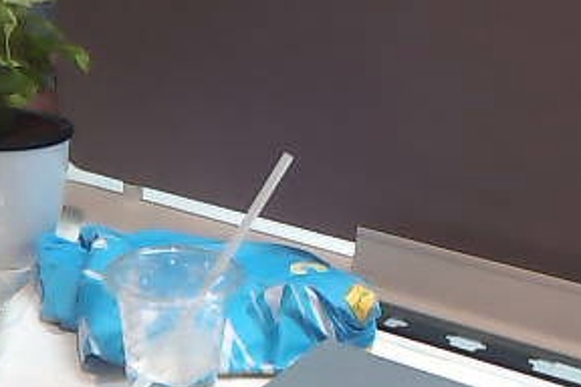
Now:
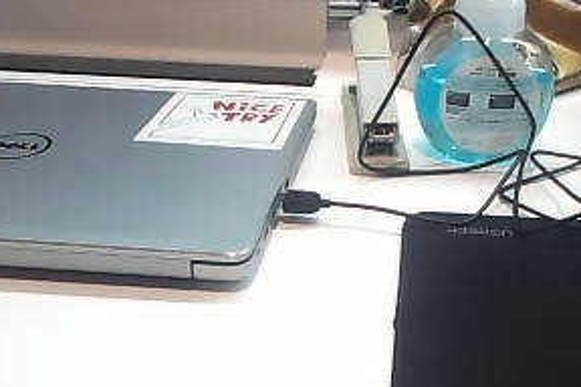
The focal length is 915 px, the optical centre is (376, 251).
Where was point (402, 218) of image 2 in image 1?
out of view
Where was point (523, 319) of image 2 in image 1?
out of view
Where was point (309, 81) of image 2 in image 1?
out of view
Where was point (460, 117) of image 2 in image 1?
out of view
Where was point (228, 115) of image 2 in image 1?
out of view
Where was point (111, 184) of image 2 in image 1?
out of view
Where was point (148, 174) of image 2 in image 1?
out of view
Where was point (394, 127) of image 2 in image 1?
out of view
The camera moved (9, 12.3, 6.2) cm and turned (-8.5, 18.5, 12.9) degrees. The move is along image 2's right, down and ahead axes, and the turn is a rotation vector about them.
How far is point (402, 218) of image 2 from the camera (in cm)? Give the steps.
Same point in image 1: out of view, so can't triangulate
Estimated depth ≈ 52.0 cm
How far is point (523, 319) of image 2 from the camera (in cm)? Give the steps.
Same point in image 1: out of view, so can't triangulate
Estimated depth ≈ 42.6 cm
